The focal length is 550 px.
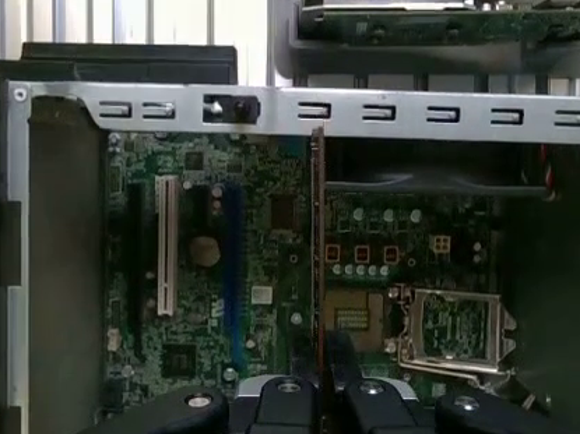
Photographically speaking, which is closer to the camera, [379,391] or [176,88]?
[379,391]

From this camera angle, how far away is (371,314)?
14.05 inches

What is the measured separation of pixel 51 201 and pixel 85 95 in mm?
111

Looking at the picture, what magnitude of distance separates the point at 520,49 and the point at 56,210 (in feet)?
0.966

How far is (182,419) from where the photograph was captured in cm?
10.5

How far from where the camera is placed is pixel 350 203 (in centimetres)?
35.1

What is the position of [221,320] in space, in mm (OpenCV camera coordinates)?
(-44, 66, 360)

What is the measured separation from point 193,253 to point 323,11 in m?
0.166

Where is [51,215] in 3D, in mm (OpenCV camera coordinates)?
(-122, -1, 279)

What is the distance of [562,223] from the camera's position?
281 mm

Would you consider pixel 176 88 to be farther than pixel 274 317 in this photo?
No

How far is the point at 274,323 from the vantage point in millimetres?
360

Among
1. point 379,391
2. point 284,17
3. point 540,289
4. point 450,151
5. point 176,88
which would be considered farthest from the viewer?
point 284,17

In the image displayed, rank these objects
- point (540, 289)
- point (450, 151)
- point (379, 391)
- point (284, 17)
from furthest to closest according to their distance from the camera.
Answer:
point (284, 17) > point (540, 289) > point (450, 151) > point (379, 391)

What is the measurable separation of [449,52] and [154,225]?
0.713 ft

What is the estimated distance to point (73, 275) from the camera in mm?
310

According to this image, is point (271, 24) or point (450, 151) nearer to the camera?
point (450, 151)

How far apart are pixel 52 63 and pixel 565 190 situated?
9.56 inches

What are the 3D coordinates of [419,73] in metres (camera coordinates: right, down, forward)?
(0.084, -0.093, 0.353)

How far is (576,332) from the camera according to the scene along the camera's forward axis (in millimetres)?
269

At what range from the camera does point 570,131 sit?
7.45 inches

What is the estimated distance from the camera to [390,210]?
342mm

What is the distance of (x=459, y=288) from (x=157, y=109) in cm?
24.1
